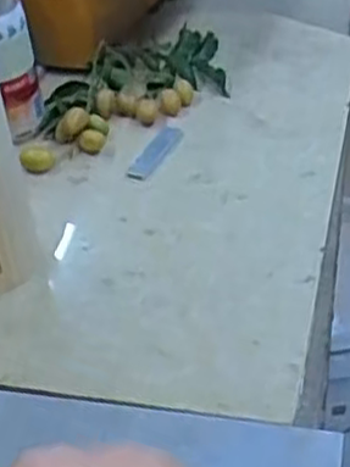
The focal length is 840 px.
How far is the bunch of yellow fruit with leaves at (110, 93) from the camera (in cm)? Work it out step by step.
Endpoints: (19, 160), (225, 71)
True size ≈ 22.2 cm
Size in the image = √((225 − 19)² + (160 − 71)²) = 224 px
Distance = focal length × true size ÷ size in the image = 840 × 22.2 ÷ 224 = 83.2 cm
